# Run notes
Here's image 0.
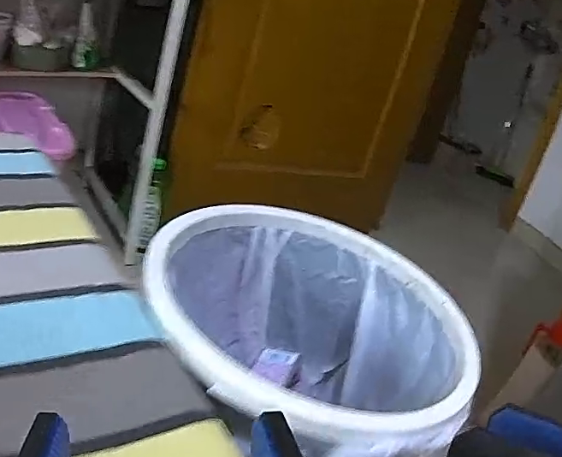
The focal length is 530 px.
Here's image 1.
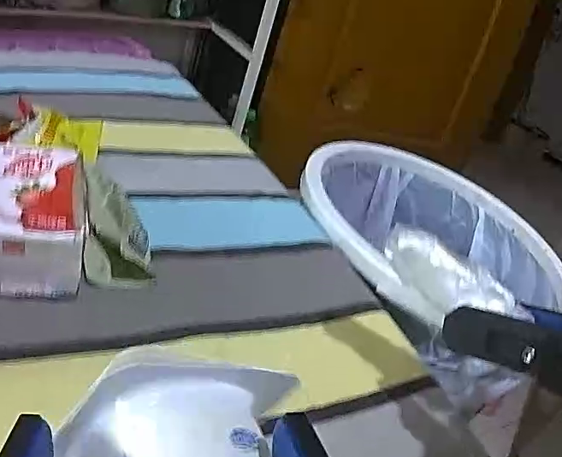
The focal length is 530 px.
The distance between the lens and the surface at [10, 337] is 0.179 m.
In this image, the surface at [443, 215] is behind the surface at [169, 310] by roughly 0.278 m.
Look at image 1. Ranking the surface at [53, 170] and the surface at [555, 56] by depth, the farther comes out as the surface at [555, 56].
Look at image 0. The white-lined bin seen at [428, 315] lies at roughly 0.413 m from the camera.
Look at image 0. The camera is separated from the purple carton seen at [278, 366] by 0.446 m.
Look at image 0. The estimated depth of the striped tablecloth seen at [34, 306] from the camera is 0.259 m.
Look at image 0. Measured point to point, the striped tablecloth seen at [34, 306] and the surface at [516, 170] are 3.849 m apart.
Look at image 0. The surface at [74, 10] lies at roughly 1.110 m from the camera.
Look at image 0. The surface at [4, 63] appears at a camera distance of 1.061 m.
